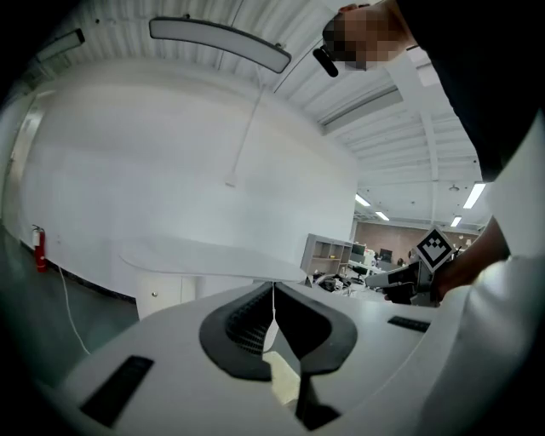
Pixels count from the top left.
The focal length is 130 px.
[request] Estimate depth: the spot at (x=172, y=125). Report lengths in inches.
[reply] 30.6 inches, roughly.
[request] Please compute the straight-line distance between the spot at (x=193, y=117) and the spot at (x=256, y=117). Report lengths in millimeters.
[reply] The distance is about 611 millimeters.
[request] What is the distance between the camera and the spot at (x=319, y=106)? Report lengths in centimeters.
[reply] Depth: 125.1 centimeters.
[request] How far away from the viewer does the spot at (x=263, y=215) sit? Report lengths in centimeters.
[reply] The depth is 121.6 centimeters.
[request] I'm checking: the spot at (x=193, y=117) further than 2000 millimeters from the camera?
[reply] no
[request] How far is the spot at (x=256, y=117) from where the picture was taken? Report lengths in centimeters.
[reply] It's 111.5 centimeters away.
